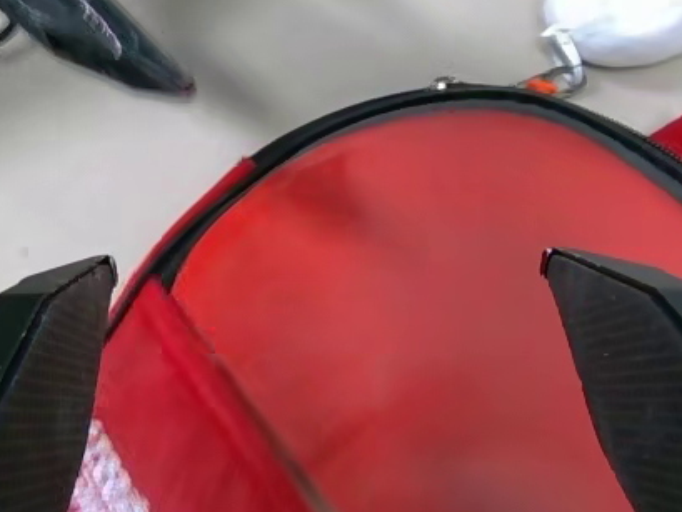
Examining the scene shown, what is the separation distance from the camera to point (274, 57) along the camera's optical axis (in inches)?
10.78

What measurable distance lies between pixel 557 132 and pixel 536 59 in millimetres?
53

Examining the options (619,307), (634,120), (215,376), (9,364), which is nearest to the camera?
(9,364)

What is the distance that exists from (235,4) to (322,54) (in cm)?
5.0

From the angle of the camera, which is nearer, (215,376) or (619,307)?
(619,307)

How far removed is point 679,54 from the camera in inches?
10.39

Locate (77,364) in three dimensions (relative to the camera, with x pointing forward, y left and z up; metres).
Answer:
(0.083, 0.034, -0.014)

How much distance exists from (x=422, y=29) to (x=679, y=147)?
11.0cm

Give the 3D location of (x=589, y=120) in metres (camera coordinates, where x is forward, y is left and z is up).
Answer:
(0.237, -0.085, 0.047)

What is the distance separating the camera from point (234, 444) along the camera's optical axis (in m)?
0.177

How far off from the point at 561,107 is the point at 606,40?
0.044 m

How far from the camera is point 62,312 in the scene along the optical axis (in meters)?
0.078

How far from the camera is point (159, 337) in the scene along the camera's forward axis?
19.3 centimetres

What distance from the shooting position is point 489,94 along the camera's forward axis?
0.793ft

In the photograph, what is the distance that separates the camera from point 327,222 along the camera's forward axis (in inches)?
8.56

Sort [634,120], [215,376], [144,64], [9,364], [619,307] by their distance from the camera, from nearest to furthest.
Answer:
[9,364] → [619,307] → [144,64] → [215,376] → [634,120]

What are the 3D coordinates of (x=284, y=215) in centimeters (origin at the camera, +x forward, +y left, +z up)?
(21.8, 1.9, 1.3)

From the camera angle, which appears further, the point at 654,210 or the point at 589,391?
the point at 654,210

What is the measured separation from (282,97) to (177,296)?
0.331ft

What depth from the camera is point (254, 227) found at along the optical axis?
0.216m

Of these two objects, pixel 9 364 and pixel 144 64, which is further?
pixel 144 64

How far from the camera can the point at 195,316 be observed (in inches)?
7.92

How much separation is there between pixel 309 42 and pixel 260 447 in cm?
17.4
